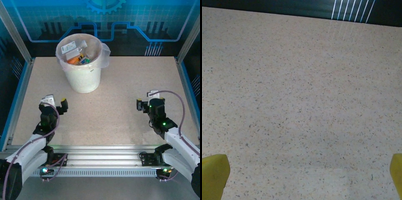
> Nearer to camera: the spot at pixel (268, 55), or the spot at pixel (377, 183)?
spot at pixel (377, 183)
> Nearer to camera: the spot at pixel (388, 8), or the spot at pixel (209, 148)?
spot at pixel (209, 148)
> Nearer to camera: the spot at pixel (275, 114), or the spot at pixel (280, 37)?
spot at pixel (275, 114)
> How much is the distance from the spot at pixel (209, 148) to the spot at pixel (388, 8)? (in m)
0.570
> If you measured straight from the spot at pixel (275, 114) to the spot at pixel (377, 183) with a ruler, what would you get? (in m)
0.189
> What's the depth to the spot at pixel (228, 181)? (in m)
0.217
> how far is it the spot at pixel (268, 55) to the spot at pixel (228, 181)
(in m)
0.263
